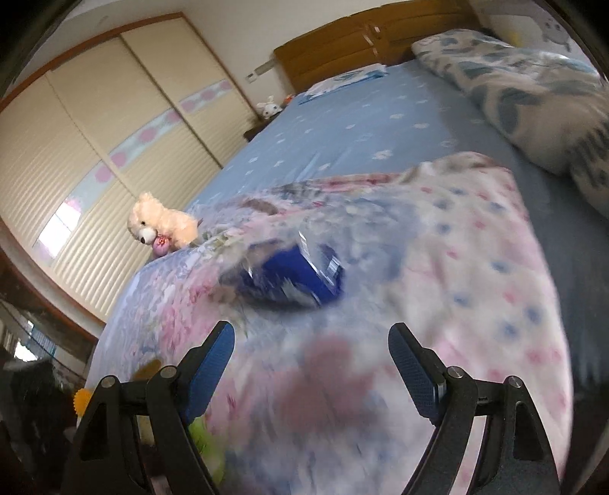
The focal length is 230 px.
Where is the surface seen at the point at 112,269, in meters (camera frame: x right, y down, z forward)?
(-1.207, 0.044, 1.059)

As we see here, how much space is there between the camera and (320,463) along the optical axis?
0.10m

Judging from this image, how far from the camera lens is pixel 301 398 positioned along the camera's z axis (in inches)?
5.22

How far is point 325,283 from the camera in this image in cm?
15.4

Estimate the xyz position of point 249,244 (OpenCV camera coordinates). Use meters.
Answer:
(-0.075, -0.022, 0.289)

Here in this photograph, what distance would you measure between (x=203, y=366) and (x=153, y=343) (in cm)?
27.6

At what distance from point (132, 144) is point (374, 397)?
183.9cm

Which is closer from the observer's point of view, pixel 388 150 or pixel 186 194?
pixel 388 150

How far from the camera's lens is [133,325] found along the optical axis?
1.123ft

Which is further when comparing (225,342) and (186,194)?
(186,194)

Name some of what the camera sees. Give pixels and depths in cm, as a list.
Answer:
- plush teddy bear (160,225): 47.2 cm
- crinkled foil wrapper (293,278): 15.3 cm

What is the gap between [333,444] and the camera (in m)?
0.10

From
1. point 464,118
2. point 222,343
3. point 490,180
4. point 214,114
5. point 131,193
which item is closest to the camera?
point 222,343

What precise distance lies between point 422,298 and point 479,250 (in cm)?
5.6

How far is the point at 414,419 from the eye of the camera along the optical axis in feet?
0.30

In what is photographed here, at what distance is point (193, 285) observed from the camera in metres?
0.30

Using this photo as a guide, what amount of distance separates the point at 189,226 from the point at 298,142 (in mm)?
488

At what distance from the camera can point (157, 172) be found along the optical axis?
1.32 m
